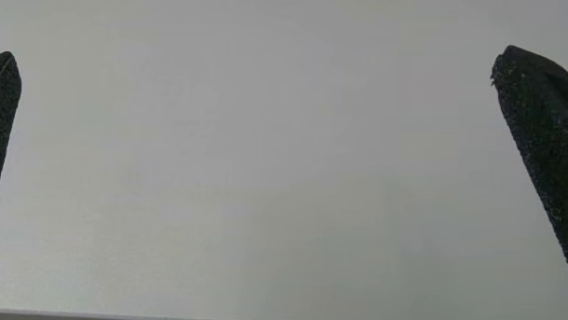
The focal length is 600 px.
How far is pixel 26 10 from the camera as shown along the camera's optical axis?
0.318 meters

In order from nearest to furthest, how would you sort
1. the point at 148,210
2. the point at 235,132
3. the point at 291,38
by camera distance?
the point at 148,210 → the point at 235,132 → the point at 291,38

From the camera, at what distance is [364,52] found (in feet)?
1.073

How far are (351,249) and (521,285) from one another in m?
0.066

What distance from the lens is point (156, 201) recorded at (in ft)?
0.824

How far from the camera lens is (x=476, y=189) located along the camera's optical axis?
27.7 cm

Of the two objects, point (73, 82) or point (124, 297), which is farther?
point (73, 82)

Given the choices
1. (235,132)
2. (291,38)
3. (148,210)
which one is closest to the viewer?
(148,210)

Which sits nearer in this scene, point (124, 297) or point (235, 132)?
point (124, 297)

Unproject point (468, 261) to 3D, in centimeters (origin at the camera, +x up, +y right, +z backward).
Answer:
(-3.9, 7.2, -25.3)

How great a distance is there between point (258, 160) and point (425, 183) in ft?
0.242

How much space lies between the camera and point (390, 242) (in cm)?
25.5

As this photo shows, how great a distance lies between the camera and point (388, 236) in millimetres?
256

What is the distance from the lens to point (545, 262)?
0.847ft

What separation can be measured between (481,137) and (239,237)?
13.0 centimetres

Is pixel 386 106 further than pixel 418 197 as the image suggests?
Yes

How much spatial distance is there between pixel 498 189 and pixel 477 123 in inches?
1.52

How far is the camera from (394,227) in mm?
259

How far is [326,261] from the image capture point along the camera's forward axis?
24.5cm

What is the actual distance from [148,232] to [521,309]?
144 millimetres

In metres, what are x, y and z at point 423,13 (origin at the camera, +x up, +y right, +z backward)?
(0.086, 0.081, -0.355)

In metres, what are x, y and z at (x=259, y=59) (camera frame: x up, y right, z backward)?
(0.053, -0.013, -0.314)
